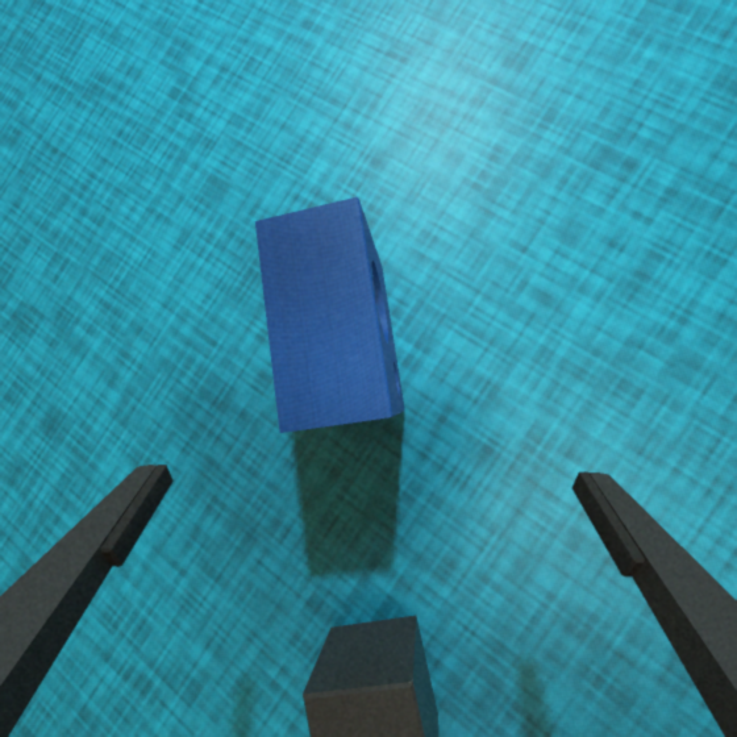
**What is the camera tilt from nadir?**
11°.

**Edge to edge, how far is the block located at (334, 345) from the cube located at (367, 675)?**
9 centimetres.

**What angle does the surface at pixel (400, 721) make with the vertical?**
90°.

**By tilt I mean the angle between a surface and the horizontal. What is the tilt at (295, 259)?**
0°.

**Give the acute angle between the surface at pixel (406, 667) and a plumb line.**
0°.

